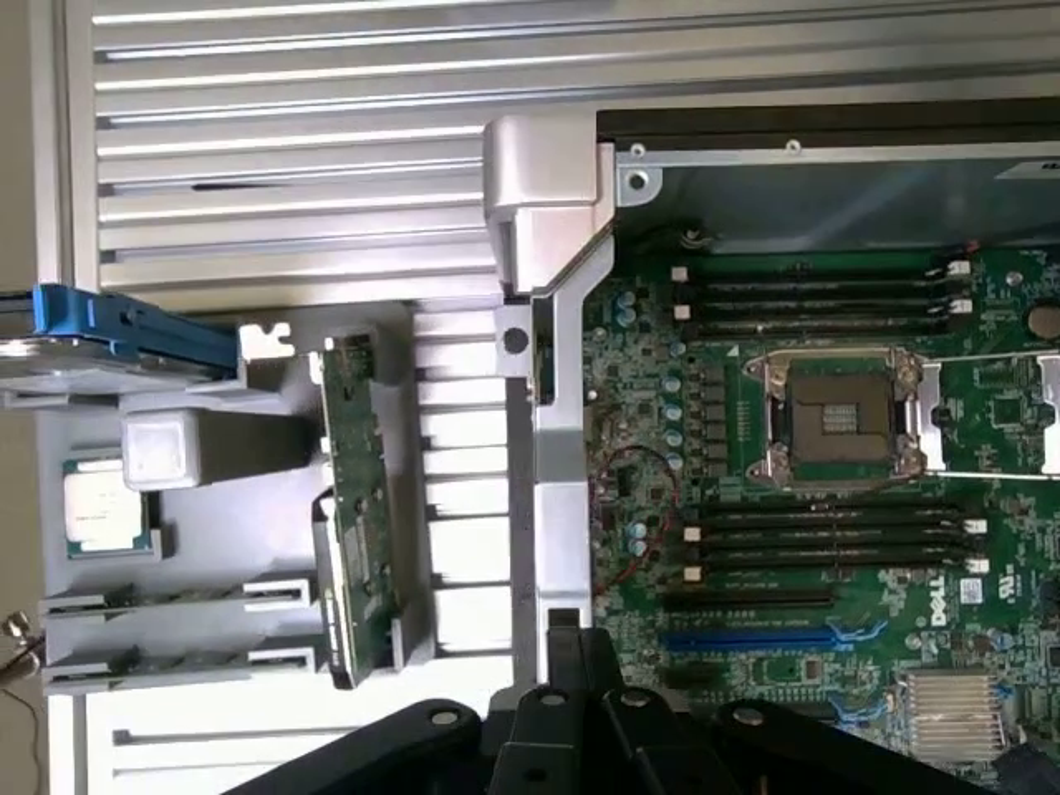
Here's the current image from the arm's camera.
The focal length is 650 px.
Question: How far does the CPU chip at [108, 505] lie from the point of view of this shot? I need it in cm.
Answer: Estimated at 35.4 cm.

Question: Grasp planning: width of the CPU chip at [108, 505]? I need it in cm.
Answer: I'd estimate 4.6 cm.

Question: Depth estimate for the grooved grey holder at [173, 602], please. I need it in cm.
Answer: Roughly 35.7 cm from the viewpoint.

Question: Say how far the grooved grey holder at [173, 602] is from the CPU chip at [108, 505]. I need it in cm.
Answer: 6.4 cm or so.

